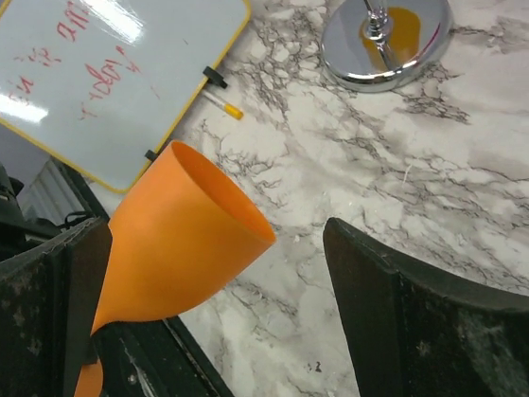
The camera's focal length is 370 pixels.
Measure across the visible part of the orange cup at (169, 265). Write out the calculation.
Actual span ≈ 6.9 cm
Edge pixels: (116, 211), (204, 300)
Span in pixels = √((204 − 116)² + (300 − 211)²) = 125 px
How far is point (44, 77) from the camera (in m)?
0.52
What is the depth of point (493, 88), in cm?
36.5
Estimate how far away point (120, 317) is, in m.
0.21
